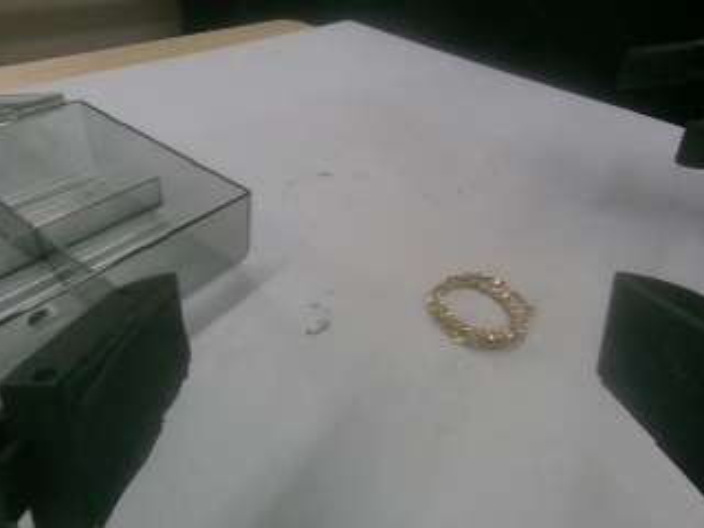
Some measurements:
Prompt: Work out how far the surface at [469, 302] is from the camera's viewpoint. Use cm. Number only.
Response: 23.3

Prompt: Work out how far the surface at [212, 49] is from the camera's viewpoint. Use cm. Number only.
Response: 49.1

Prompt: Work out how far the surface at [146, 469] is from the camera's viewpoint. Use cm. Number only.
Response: 15.0

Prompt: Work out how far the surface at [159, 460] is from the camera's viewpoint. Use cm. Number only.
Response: 15.3

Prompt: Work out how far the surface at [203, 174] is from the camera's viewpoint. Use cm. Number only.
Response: 20.8

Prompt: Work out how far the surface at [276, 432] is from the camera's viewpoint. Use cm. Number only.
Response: 16.6

